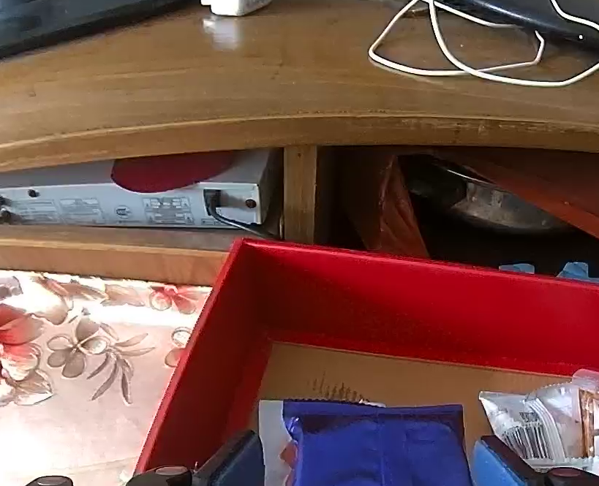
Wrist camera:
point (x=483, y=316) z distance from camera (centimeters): 28.8
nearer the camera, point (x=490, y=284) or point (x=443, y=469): point (x=443, y=469)
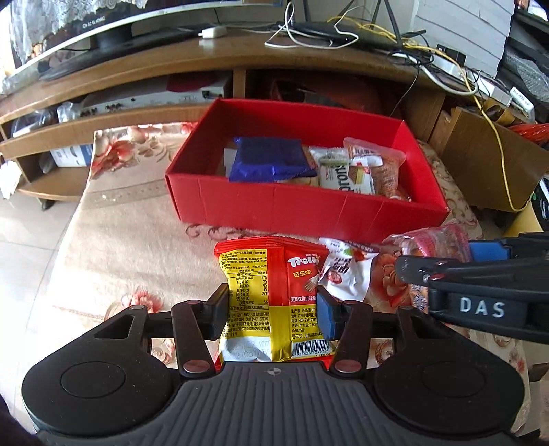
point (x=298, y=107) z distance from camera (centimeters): 33.4
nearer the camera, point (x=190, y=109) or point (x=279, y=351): point (x=279, y=351)
